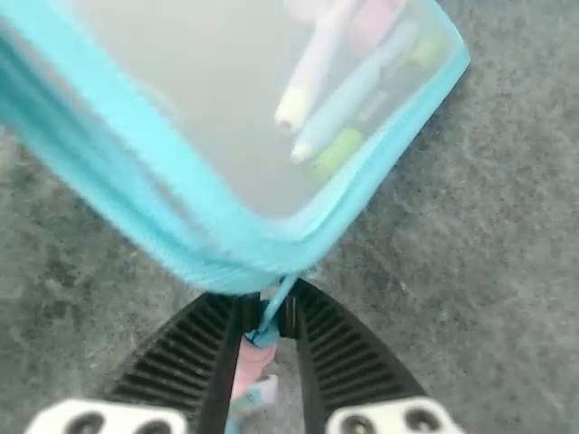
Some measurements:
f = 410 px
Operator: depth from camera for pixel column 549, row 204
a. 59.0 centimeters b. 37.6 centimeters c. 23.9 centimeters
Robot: c
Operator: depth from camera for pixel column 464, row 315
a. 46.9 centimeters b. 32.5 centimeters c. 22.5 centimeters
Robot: c
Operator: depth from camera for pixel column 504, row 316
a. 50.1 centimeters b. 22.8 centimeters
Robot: b
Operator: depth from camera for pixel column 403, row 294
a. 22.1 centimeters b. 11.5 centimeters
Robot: a
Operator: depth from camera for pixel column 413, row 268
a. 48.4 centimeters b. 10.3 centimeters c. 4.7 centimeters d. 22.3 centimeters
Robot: d
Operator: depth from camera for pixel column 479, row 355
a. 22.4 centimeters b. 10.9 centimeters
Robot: a
